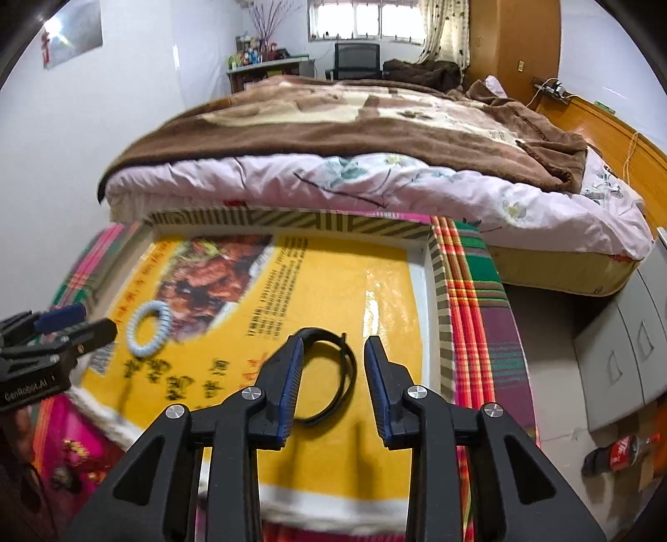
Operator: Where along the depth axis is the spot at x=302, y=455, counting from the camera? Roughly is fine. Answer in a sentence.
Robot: Its depth is about 129 mm.
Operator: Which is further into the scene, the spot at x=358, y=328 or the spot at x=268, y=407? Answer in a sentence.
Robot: The spot at x=358, y=328 sits farther back.
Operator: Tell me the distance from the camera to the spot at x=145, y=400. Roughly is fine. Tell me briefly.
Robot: 144 mm.
